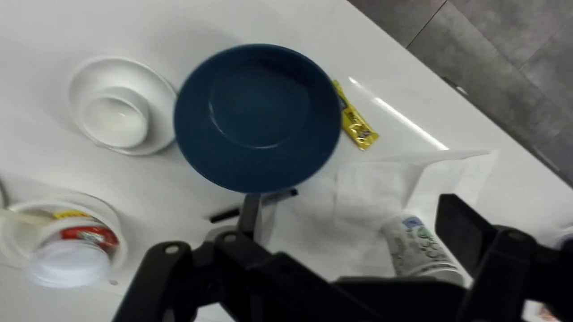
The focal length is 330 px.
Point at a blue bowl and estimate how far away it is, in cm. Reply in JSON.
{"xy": [257, 121], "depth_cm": 41.4}
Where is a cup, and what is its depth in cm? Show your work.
Pixel: (114, 108)
Edge pixels: (113, 86), (113, 147)
Size in pixels = 147 - 86 = 61 px
Physical size ~ 6.7 cm
Depth = focal length * physical size / size in pixels = 330 * 6.7 / 61 = 36.2 cm
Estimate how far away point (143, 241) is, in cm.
51.8
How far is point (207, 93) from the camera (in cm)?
37.7
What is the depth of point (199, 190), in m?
0.470
